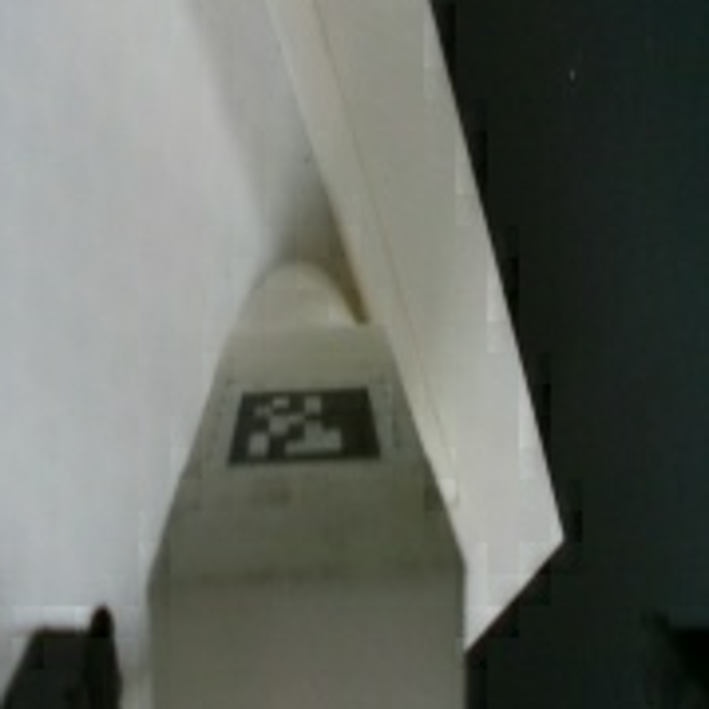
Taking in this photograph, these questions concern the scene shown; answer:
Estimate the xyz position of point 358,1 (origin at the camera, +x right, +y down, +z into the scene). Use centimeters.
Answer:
(0.1, -4.0, 12.6)

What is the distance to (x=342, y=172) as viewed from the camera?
5.13 inches

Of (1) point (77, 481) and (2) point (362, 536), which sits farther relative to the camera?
(1) point (77, 481)

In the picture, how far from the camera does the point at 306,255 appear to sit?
157 millimetres

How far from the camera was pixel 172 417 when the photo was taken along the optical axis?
156 millimetres

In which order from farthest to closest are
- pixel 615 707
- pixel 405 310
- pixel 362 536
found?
pixel 615 707 > pixel 405 310 > pixel 362 536

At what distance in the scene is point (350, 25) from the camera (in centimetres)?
12.6

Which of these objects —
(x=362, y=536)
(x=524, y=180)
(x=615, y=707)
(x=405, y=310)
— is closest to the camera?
(x=362, y=536)

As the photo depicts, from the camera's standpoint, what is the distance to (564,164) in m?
0.172

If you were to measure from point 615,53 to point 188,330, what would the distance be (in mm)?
120

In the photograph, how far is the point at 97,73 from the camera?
0.141m

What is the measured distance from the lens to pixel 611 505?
0.192 meters

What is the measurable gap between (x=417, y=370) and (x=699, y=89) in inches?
3.91

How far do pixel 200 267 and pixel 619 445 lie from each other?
0.126 m

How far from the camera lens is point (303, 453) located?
8.0 centimetres

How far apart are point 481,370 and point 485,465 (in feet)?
0.044

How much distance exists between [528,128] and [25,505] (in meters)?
0.139

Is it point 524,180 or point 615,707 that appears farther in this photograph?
point 615,707

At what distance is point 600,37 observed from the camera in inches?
6.64

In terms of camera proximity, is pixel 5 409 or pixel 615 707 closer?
pixel 5 409

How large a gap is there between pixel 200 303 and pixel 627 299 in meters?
0.120

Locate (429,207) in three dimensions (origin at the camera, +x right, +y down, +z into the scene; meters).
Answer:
(0.016, -0.018, 0.135)

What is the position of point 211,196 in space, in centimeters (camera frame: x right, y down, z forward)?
(-3.5, -2.2, 15.0)
